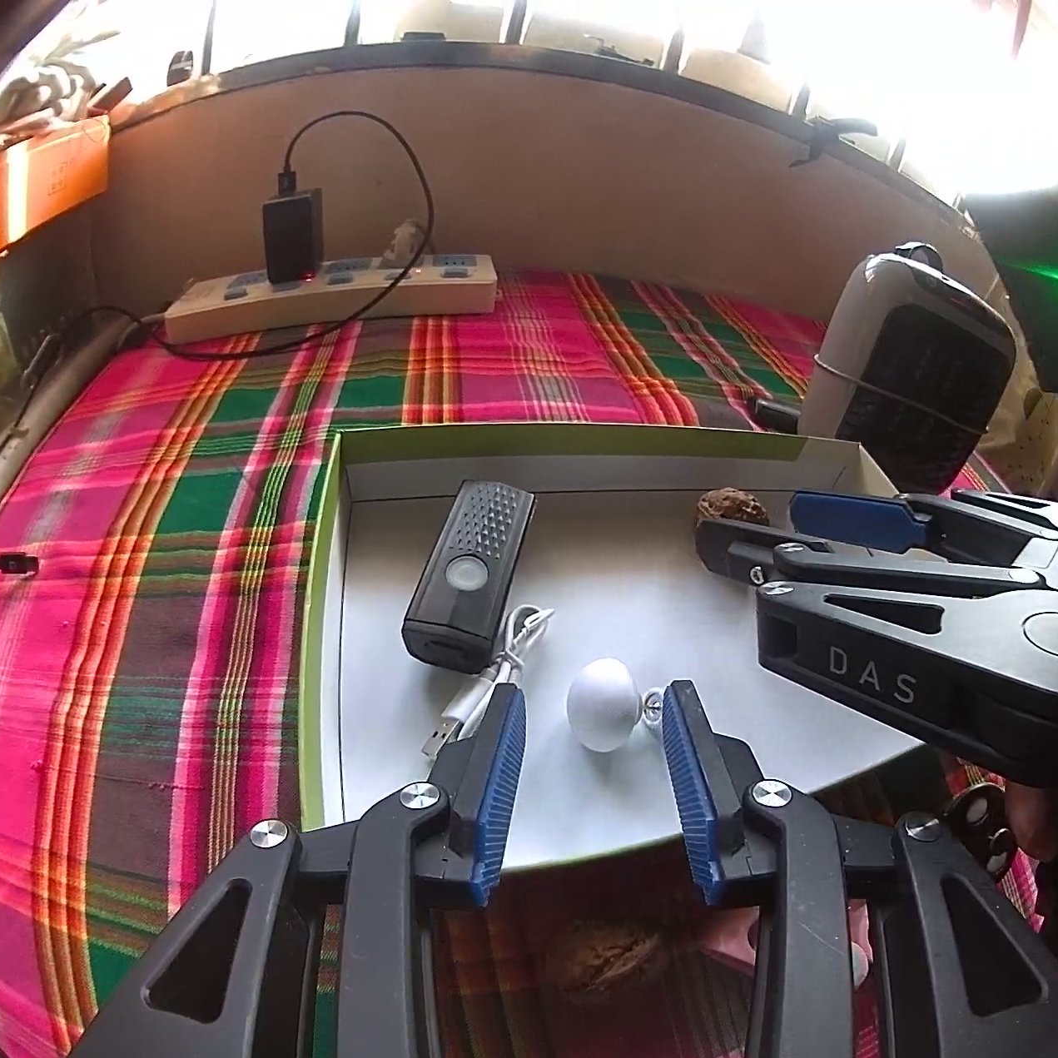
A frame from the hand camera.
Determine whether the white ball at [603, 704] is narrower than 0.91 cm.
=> no
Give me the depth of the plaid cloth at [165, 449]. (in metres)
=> 0.188
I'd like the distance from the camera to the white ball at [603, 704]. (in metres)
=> 0.132
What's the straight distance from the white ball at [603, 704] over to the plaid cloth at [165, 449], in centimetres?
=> 24.6
